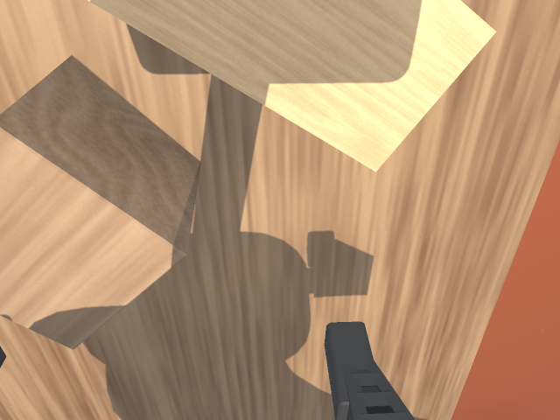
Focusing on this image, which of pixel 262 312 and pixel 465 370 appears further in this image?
pixel 465 370

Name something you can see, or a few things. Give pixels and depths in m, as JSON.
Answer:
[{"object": "block", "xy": [324, 58], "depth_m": 0.107}, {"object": "cube", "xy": [86, 205], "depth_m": 0.100}]

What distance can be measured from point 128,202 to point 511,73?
0.130 meters

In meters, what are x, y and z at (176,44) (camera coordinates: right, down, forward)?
(-0.025, -0.040, 0.103)

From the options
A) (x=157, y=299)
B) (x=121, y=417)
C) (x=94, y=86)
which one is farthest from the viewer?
(x=121, y=417)

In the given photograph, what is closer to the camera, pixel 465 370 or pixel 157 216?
pixel 157 216

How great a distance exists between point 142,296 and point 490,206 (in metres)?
0.154

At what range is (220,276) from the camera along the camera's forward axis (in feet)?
0.610

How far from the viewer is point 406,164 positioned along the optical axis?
16.1 cm

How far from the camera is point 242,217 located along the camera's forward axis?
16.9 cm

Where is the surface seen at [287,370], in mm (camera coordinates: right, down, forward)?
(4, 86, 228)

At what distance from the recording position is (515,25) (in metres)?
0.135

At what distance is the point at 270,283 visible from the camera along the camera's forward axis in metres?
0.191

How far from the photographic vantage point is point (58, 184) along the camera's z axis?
0.096 meters

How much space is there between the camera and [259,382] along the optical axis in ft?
0.762

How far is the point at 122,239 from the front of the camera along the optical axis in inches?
4.18

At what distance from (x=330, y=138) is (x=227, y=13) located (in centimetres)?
4.2

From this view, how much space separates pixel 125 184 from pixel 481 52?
11.9cm
